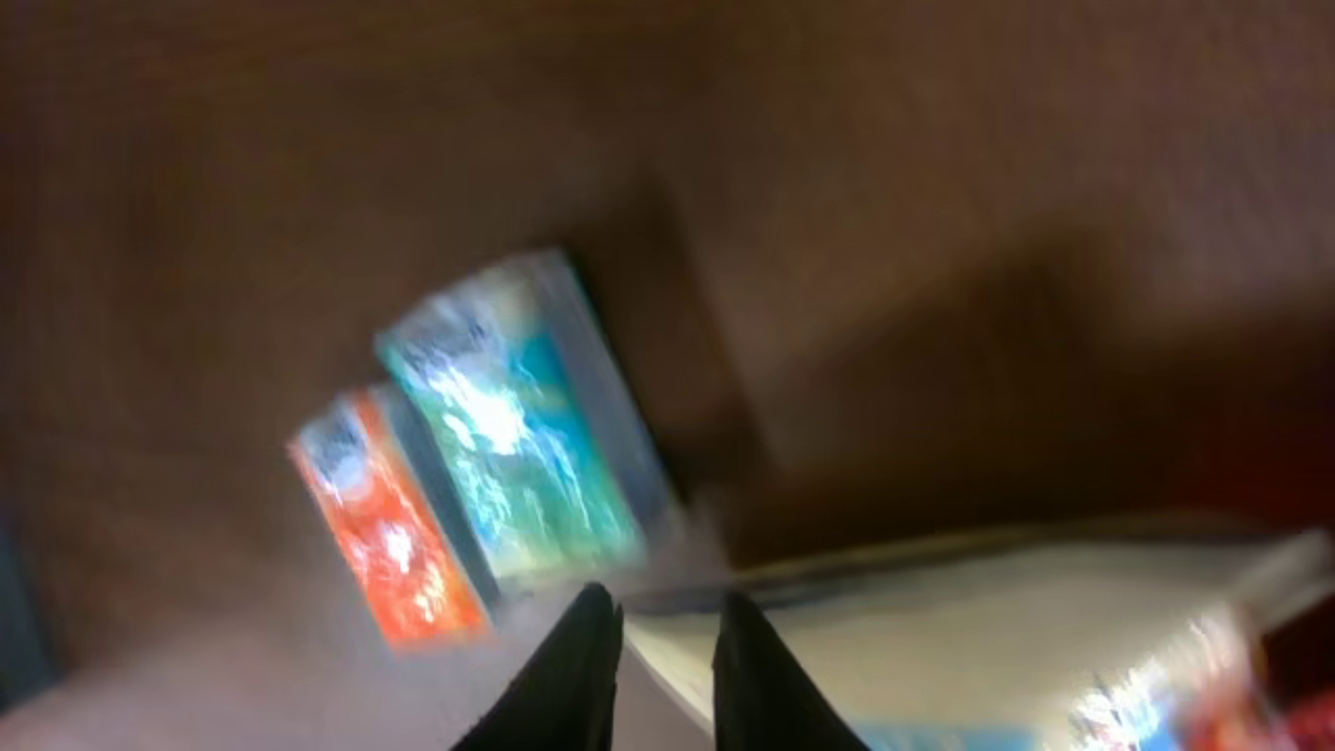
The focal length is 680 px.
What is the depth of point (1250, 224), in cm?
11.3
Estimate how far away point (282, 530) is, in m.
0.27
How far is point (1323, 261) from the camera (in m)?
0.11
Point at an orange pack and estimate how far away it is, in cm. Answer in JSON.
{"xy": [424, 601], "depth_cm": 20.1}
